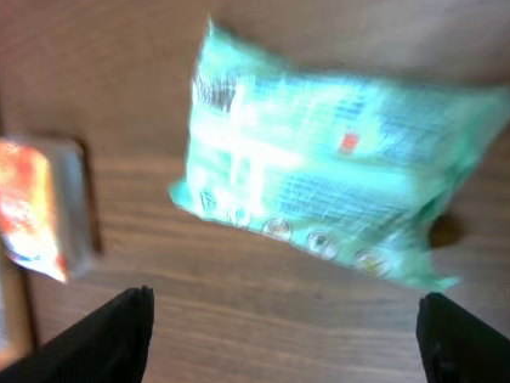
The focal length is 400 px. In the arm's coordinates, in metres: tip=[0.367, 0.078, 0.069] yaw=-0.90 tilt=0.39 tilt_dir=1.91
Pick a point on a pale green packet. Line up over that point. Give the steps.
Pale green packet: at (333, 156)
Spot straight below the gripper: (340, 220)
Error right in the image ~ -0.003 m
Error up in the image ~ 0.024 m
Image right, in the arm's axes = (cos(yaw), sin(yaw)) = (cos(-0.90), sin(-0.90)) = (0.622, -0.783)
Image up, in the arm's axes = (-sin(yaw), cos(yaw)) = (0.783, 0.622)
Move = error right * image right + error up * image up = -0.003 * (0.622, -0.783) + 0.024 * (0.783, 0.622) = (0.017, 0.017) m
New position = tip + move = (0.367, 0.078) + (0.017, 0.017) = (0.384, 0.095) m
Length of the move = sqrt(0.017**2 + 0.017**2) = 0.024 m
Already lined up (within 0.02 m)? 0.024 >= 0.02, so no
